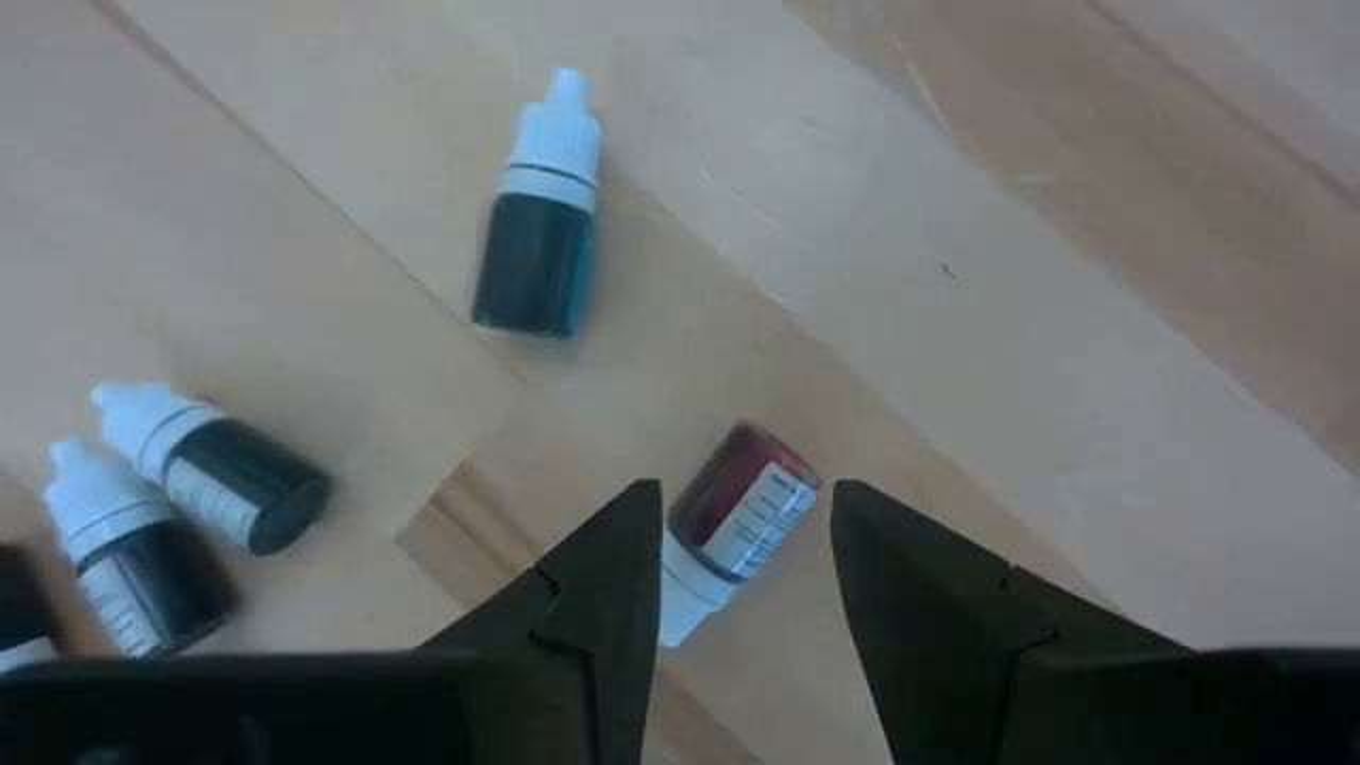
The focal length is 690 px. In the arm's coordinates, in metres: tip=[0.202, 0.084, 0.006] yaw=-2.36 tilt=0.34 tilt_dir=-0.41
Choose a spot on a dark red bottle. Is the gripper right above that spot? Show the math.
Dark red bottle: at (742, 506)
Going straight down, the gripper lands at: (749, 496)
Error right in the image ≈ -0.001 m
Error up in the image ≈ -0.001 m
Image right, in the arm's axes = (cos(yaw), sin(yaw)) = (cos(-2.36), sin(-2.36)) = (-0.710, -0.704)
Image up, in the arm's axes = (-sin(yaw), cos(yaw)) = (0.704, -0.710)
Move = error right × image right + error up × image up = -0.001 × (-0.710, -0.704) + (-0.001) × (0.704, -0.710) = (0.000, 0.001) m
Goal = tip + move = (0.202, 0.084) + (0.000, 0.001) = (0.202, 0.085) m
Distance to move = √(0.000² + 0.001²) = 0.001 m
Lined up (within 0.02 m)? 0.001 < 0.02, so yes
